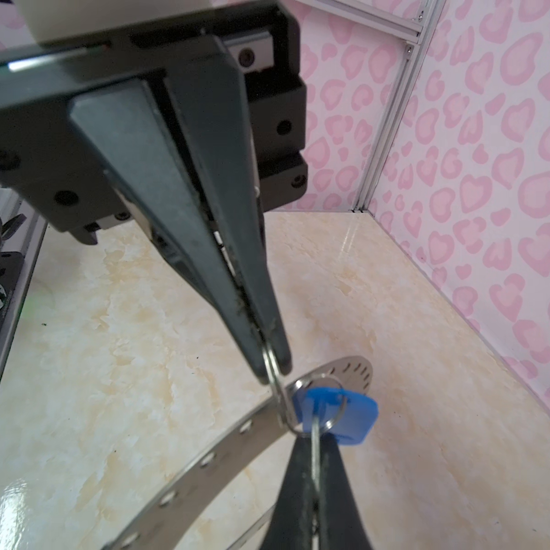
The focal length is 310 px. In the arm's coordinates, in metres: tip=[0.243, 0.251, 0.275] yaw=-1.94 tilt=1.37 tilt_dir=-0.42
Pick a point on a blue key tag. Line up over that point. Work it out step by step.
Blue key tag: at (356, 415)
Spot straight below the gripper: below the image
Error right in the image ≈ 0.018 m
Error up in the image ≈ 0.015 m
Image right, in the arm's axes = (cos(yaw), sin(yaw)) = (cos(-1.94), sin(-1.94)) = (-0.361, -0.933)
Image up, in the arm's axes = (-sin(yaw), cos(yaw)) = (0.933, -0.361)
Move = error right · image right + error up · image up = 0.018 · (-0.361, -0.933) + 0.015 · (0.933, -0.361) = (0.007, -0.022) m
New position = tip + move = (0.243, 0.251) + (0.007, -0.022) = (0.250, 0.229) m
Distance to move = √(0.007² + (-0.022)²) = 0.023 m
Lined up already (within 0.02 m)? 0.023 ≥ 0.02, so no
